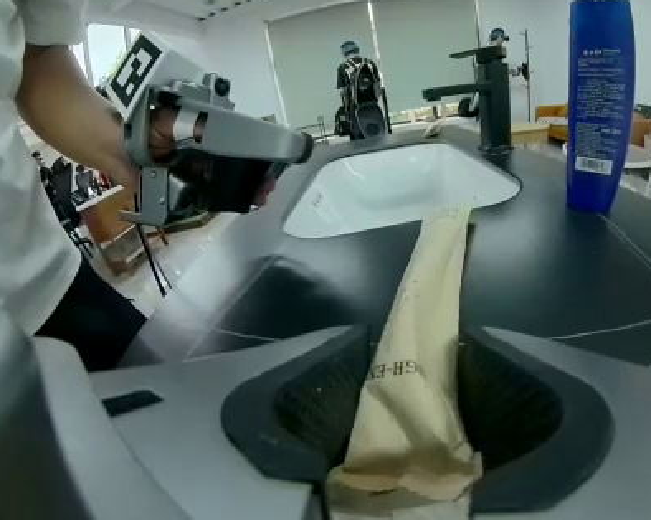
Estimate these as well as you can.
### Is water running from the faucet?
No, no water can be seen coming from the faucet.

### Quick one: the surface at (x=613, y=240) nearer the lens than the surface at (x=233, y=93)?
yes

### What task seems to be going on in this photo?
A gripper seems to be handling a long beige paper packet on a bathroom-style counter.

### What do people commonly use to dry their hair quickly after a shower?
A hair dryer

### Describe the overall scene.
A dark countertop with a white sink and a black faucet fills much of the view, with a blue bottle standing on the right. Dark gripper jaws at the bottom are around a beige paper packet, while a person in a white shirt on the left has a gripper device with a black-and-white marker on their hand. Behind the counter is a bright room with large window blinds and another person farther back.

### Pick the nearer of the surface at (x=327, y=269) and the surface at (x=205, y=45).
The surface at (x=327, y=269) is nearer the lens.

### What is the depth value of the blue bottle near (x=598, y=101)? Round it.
Depth: 8 cm.

